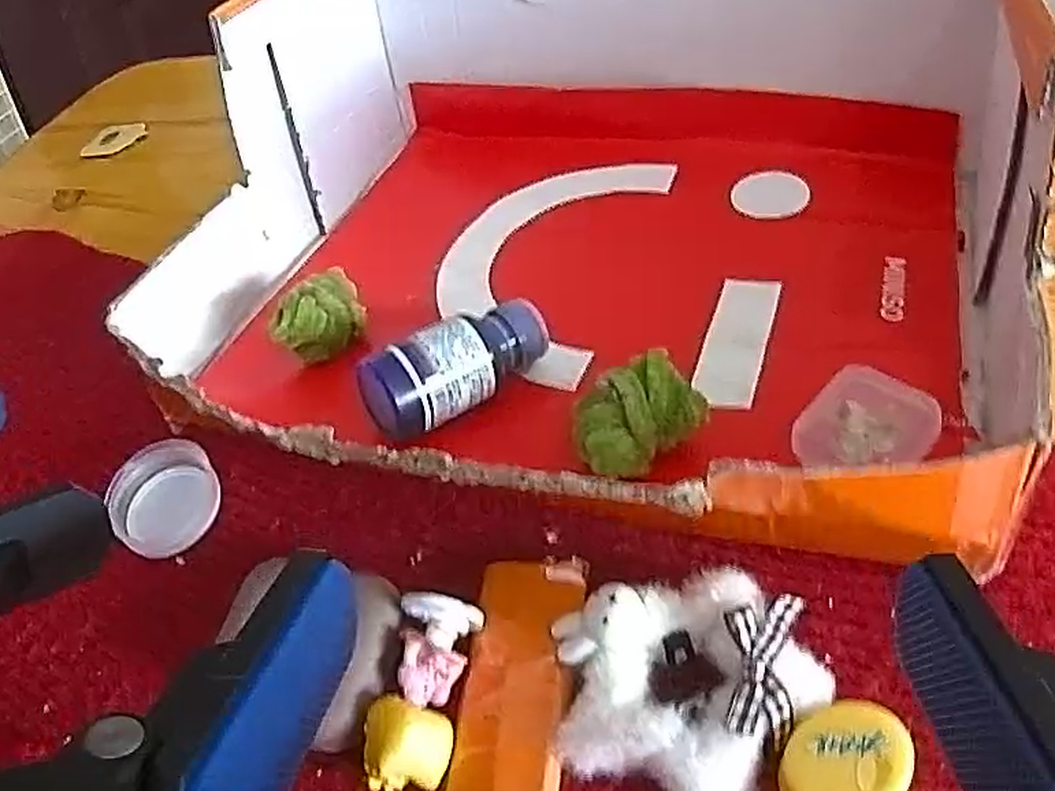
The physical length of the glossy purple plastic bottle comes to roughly 0.06 meters.
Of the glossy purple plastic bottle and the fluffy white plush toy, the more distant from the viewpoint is the glossy purple plastic bottle.
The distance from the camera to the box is 0.37 meters.
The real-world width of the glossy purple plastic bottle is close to 0.03 meters.
